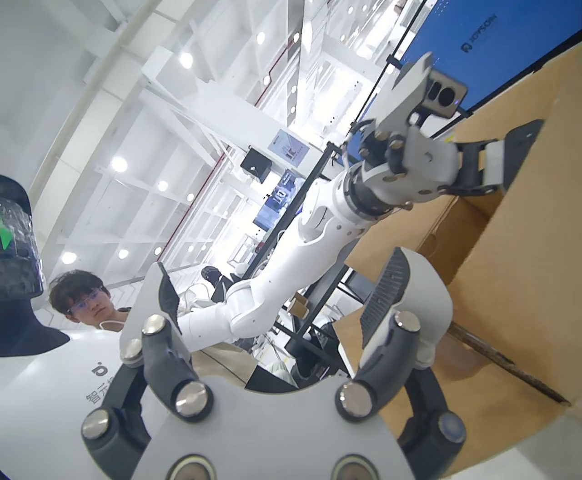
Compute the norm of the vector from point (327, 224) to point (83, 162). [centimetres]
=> 415.7 cm
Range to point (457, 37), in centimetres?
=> 151.7 cm
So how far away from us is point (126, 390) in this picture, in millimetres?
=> 68 mm
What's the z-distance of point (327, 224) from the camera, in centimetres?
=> 30.9 cm
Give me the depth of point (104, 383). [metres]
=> 0.290 m
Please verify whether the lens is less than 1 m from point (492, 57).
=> no
